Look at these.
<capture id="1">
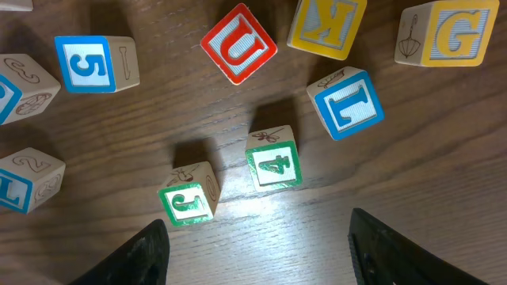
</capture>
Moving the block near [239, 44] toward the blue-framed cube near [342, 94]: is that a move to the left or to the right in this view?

right

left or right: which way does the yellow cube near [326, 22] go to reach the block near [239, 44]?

left

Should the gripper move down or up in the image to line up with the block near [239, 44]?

up

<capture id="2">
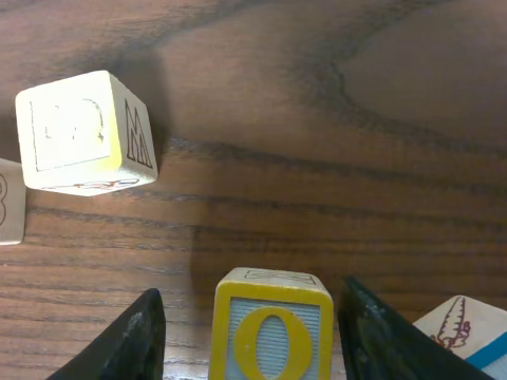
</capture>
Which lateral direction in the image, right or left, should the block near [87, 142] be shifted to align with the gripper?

right

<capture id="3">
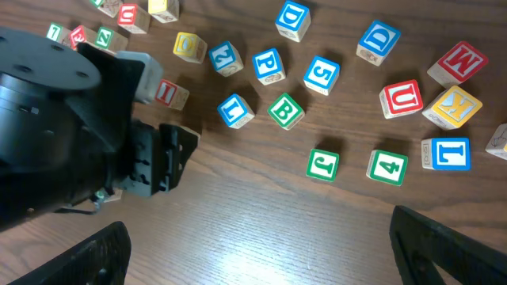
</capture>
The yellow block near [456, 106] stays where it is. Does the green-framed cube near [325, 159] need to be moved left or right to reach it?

right

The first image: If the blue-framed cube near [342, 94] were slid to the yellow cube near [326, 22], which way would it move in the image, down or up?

up

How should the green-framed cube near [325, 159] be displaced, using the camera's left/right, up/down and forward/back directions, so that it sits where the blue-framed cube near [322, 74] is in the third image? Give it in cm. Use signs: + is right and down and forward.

-0.1, -9.3, 0.5

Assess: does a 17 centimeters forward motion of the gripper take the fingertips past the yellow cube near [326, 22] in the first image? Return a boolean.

true

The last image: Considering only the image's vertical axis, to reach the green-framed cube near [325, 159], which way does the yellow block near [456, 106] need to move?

down

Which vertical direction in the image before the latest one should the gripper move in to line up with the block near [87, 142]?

up

